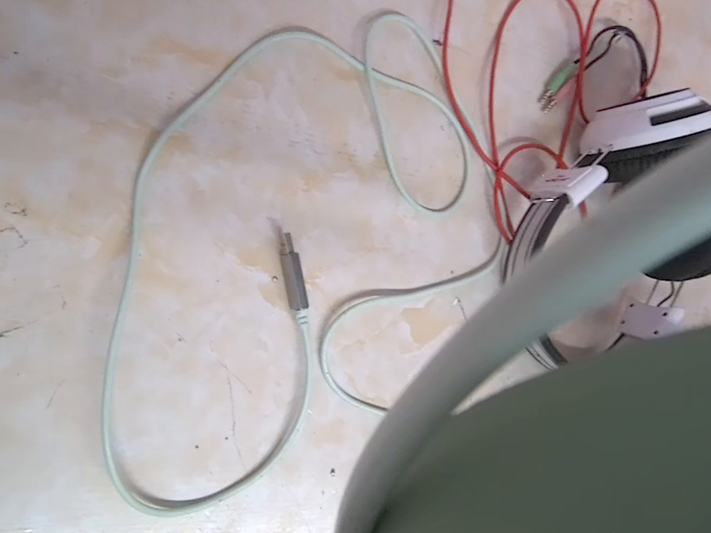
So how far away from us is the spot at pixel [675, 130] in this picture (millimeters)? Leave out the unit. 399
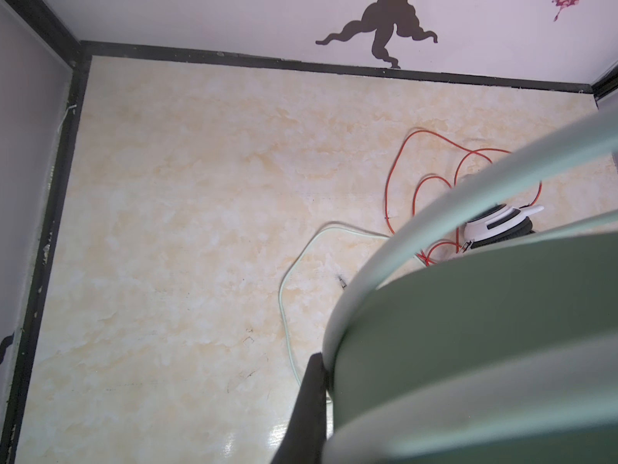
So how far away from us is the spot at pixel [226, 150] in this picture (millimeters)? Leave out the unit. 477
